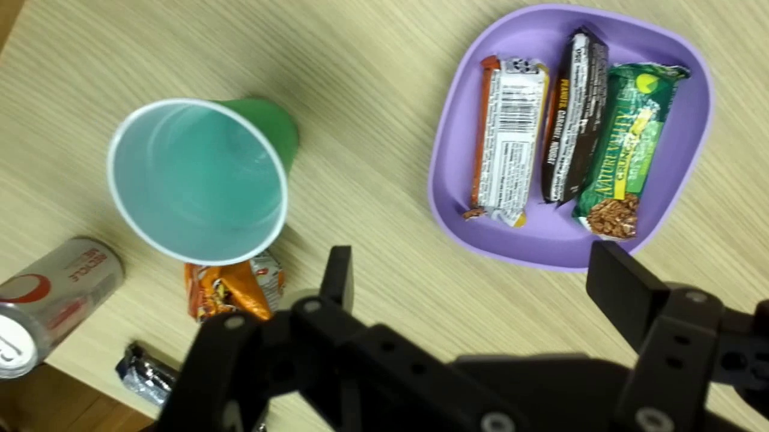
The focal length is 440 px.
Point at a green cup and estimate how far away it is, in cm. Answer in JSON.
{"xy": [201, 152], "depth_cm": 30.0}
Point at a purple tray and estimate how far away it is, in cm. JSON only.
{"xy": [548, 245], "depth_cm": 36.3}
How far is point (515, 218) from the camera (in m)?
0.342
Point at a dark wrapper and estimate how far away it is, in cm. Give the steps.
Pixel: (578, 101)
Edges: (562, 202), (589, 31)
Size in the image = sqrt((589 - 562)^2 + (202 - 31)^2) = 173 px
True size ≈ 11.8 cm
Distance = focal length * true size / size in the image = 440 * 11.8 / 173 = 30.0 cm
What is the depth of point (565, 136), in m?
0.309
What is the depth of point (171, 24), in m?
0.306
